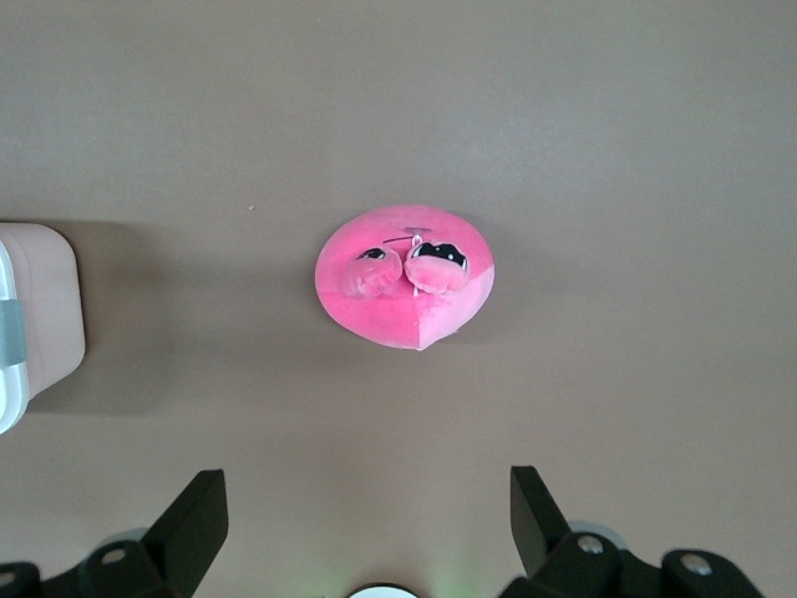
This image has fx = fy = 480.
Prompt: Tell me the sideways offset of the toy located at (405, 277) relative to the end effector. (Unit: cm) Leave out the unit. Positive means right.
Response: +1.7

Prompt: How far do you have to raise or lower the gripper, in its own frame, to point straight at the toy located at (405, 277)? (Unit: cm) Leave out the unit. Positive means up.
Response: +4.9

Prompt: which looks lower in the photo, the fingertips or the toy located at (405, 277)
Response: the fingertips

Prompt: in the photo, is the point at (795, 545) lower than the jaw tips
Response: yes

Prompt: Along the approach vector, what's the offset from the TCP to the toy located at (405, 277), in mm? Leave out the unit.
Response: 280

